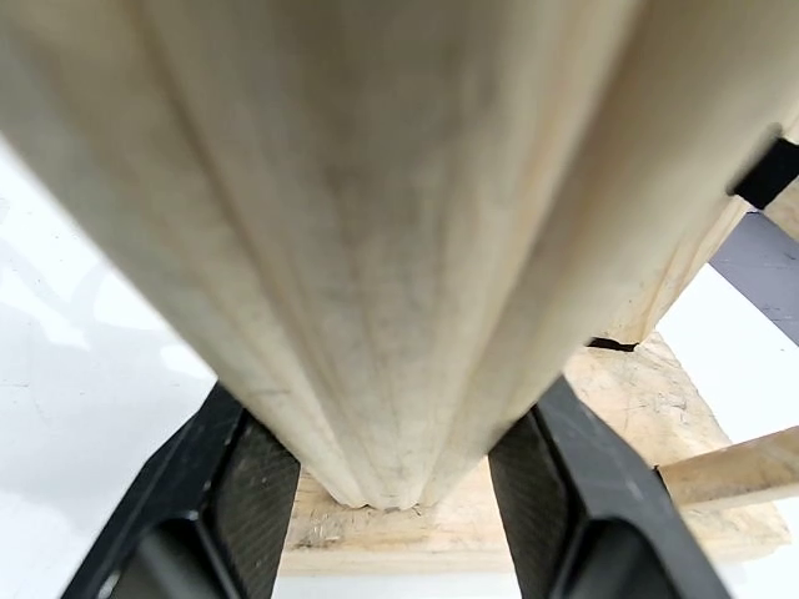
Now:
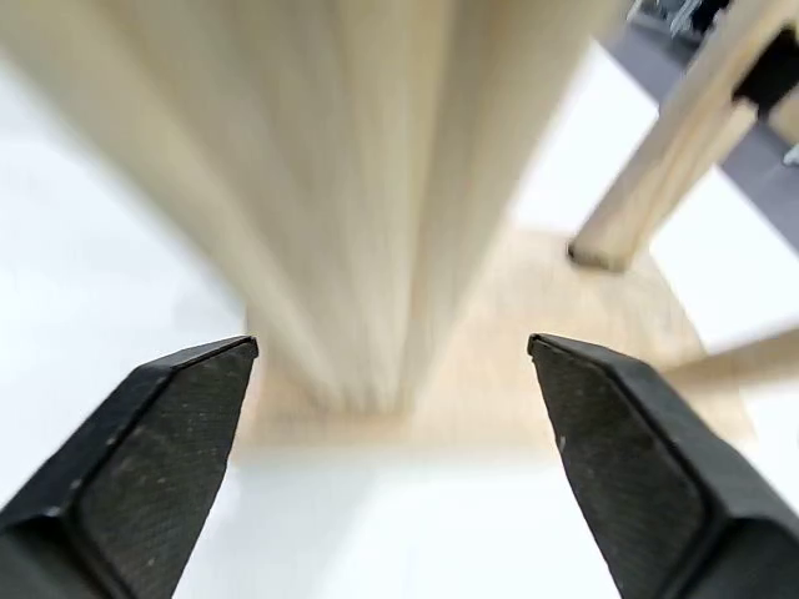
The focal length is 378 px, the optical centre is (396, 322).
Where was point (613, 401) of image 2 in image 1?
on the gripper
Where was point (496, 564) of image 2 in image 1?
out of view
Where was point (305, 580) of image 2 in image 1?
out of view
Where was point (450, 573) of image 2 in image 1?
out of view
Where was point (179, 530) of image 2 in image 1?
on the gripper
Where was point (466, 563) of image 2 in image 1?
out of view
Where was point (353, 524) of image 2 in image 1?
out of view
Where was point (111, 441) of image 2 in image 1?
on the gripper
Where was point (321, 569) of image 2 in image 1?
out of view
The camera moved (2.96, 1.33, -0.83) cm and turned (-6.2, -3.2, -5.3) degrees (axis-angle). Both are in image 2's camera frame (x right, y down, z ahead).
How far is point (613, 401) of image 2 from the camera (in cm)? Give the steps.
Match in image 1: it moves with the camera, so can't triangulate
Estimated depth ≈ 6.5 cm
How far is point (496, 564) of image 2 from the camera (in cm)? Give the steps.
Match in image 1: out of view, so can't triangulate
Estimated depth ≈ 14.7 cm
